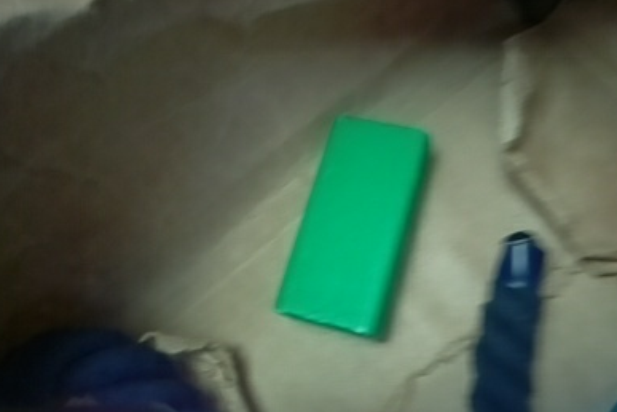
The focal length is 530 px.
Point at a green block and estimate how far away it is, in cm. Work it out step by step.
Pixel: (364, 202)
Edges: (328, 324), (380, 123)
Apparent span = √((380 - 328)² + (324 - 123)²) = 208 px
True span ≈ 5.9 cm
Depth = focal length × true span / apparent span = 530 × 5.9 / 208 = 15.0 cm
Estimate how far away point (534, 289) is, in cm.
14.0
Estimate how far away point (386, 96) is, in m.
0.166
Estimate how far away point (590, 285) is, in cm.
14.8
